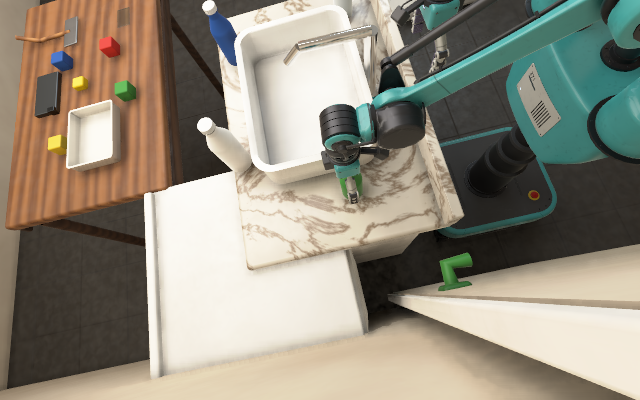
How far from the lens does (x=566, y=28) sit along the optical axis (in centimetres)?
40.3

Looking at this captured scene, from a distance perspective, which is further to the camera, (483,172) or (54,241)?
(54,241)

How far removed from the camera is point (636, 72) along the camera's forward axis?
28.66 inches

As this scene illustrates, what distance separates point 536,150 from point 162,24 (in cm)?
143.7

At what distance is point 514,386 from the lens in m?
0.281

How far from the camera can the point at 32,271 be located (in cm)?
200.7

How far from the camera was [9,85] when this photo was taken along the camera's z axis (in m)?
2.266

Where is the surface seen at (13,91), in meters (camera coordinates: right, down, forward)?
(-2.195, -0.777, 2.285)

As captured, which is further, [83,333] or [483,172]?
[83,333]

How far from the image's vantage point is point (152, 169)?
106.6cm

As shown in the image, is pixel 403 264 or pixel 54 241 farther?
pixel 54 241

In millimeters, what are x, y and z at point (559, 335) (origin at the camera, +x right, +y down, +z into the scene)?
(132, 75, 176)

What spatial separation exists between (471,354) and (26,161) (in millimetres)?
1495

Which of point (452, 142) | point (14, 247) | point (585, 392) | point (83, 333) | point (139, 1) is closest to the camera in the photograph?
point (585, 392)

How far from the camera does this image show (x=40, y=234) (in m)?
2.074

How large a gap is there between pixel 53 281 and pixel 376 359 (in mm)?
2278

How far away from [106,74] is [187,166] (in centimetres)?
88.6

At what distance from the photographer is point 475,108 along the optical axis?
74.35 inches

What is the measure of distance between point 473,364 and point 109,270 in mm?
2148

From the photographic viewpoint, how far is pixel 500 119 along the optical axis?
184.8 centimetres

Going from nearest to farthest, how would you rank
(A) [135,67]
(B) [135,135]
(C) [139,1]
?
(B) [135,135] → (A) [135,67] → (C) [139,1]

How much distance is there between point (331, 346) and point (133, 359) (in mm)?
1555

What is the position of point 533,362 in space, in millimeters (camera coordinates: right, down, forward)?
(223, 170, 334)
